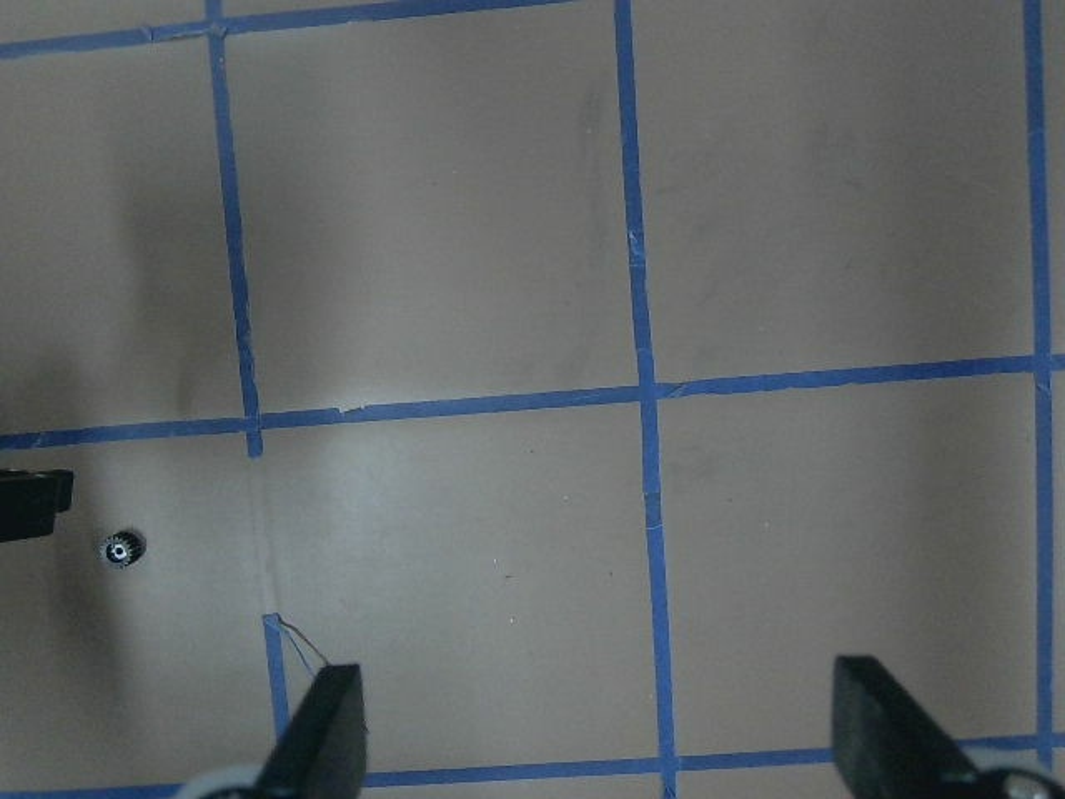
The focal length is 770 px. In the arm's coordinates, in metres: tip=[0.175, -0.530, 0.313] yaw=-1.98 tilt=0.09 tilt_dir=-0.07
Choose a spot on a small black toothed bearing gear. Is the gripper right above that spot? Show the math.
Small black toothed bearing gear: pixel (123, 548)
Where the gripper would land: (576, 485)
Offset right in the picture ≈ -0.284 m
Offset up in the picture ≈ -0.035 m
Picture right, in the arm's axes = (cos(yaw), sin(yaw)) = (cos(-1.98), sin(-1.98)) = (-0.398, -0.917)
Picture up, in the arm's axes = (-sin(yaw), cos(yaw)) = (0.917, -0.398)
Move = offset right * picture right + offset up * picture up = -0.284 * (-0.398, -0.917) + (-0.035) * (0.917, -0.398) = (0.081, 0.274) m
New position = tip + move = (0.175, -0.530) + (0.081, 0.274) = (0.256, -0.256) m
Distance to move = sqrt(0.081^2 + 0.274^2) = 0.286 m
Lined up (within 0.02 m)? 0.286 >= 0.02, so no
